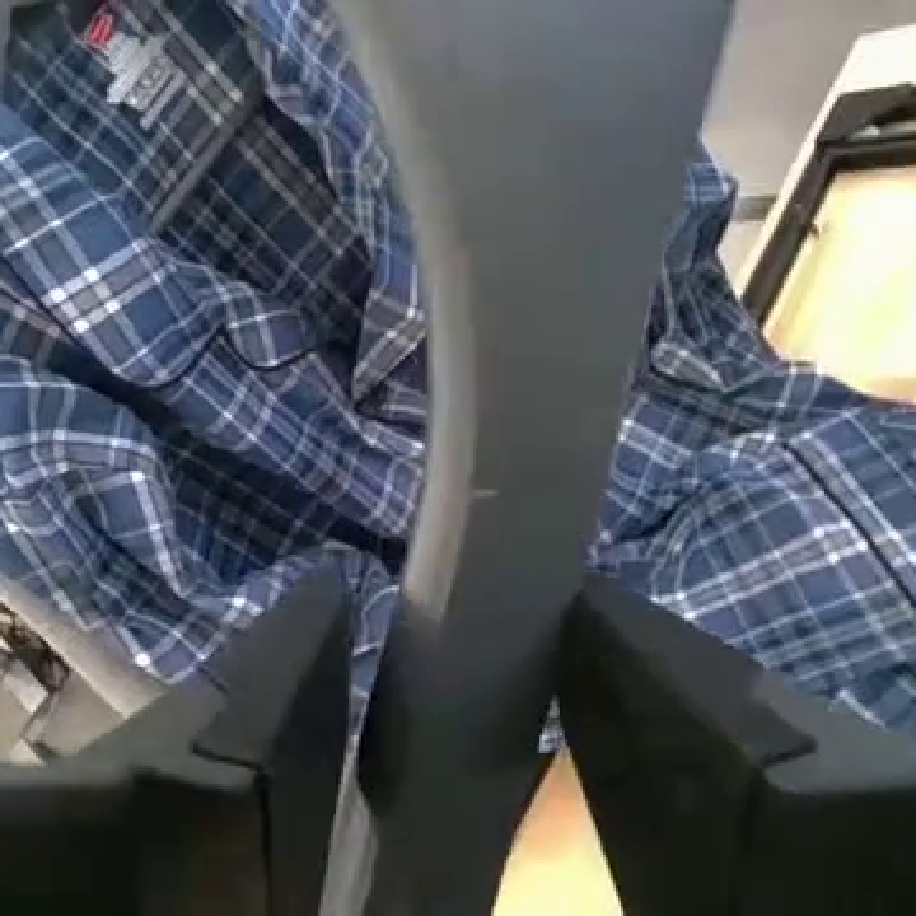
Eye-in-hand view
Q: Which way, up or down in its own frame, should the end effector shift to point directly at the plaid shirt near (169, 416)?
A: down
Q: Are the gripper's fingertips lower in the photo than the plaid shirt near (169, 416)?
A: yes
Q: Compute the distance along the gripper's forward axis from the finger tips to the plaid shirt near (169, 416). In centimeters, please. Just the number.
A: 29.2
